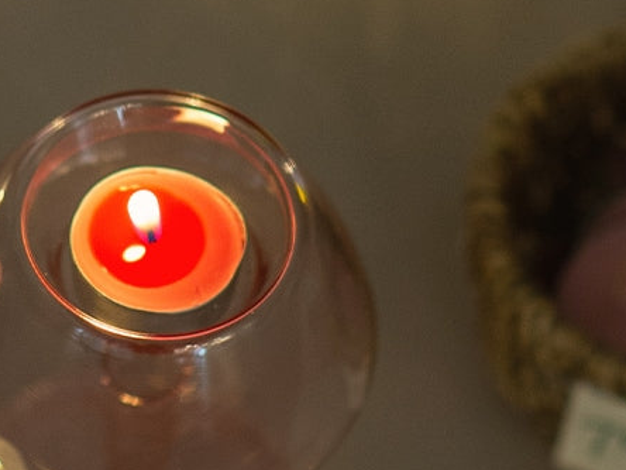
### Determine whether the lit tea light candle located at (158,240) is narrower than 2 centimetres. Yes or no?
No.

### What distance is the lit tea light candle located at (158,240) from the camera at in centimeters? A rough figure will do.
55 centimetres.

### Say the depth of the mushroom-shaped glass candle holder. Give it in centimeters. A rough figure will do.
56 centimetres, roughly.

